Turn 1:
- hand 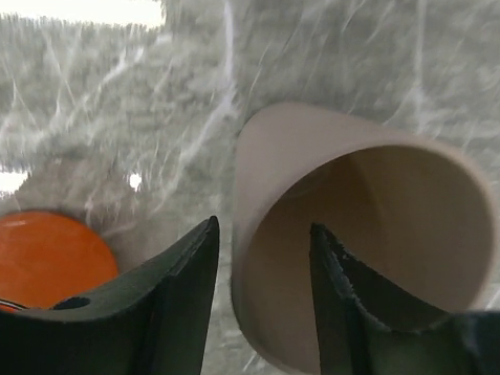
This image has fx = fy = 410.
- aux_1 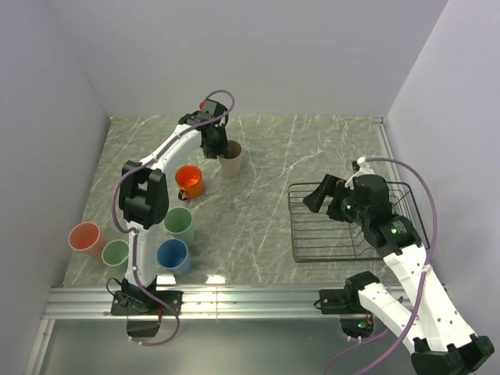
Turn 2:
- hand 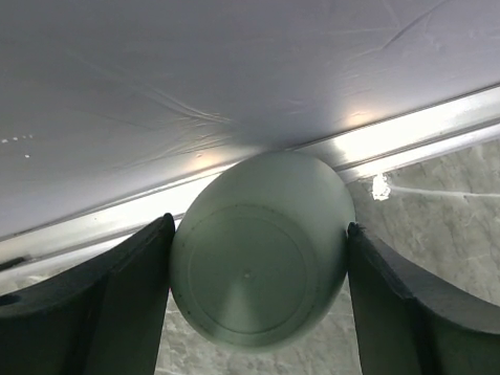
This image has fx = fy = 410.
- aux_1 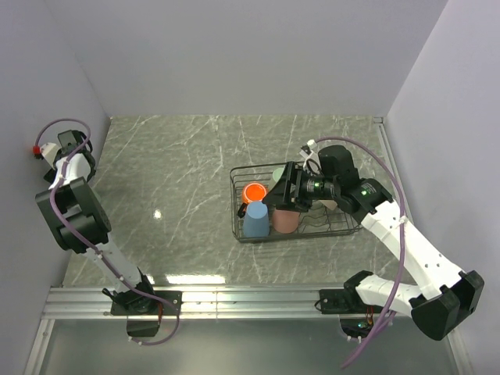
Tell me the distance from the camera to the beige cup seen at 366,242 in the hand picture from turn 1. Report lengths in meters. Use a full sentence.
The beige cup seen at 366,242 in the hand picture from turn 1 sits about 0.187m away.
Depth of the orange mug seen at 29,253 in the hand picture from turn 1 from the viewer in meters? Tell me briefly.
Estimated at 0.184m.
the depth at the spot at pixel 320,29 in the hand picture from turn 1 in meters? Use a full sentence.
The camera is 0.217m from the spot at pixel 320,29 in the hand picture from turn 1.
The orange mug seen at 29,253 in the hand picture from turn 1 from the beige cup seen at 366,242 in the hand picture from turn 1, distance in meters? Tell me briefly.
About 0.149m, straight-line.
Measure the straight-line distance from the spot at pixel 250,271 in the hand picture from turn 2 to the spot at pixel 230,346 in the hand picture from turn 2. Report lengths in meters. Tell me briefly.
Around 0.026m, point to point.
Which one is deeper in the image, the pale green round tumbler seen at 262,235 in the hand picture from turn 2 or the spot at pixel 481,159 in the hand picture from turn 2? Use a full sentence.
The spot at pixel 481,159 in the hand picture from turn 2 is farther.
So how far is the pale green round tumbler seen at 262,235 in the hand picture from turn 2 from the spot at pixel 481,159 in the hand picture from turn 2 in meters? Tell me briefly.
About 0.150m, straight-line.
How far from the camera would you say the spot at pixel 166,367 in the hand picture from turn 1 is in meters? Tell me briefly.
I'd say 0.085m.
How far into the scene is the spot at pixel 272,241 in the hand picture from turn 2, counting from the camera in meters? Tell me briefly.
Its depth is about 0.123m.
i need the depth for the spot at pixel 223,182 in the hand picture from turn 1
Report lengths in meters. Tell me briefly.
Estimated at 0.242m.
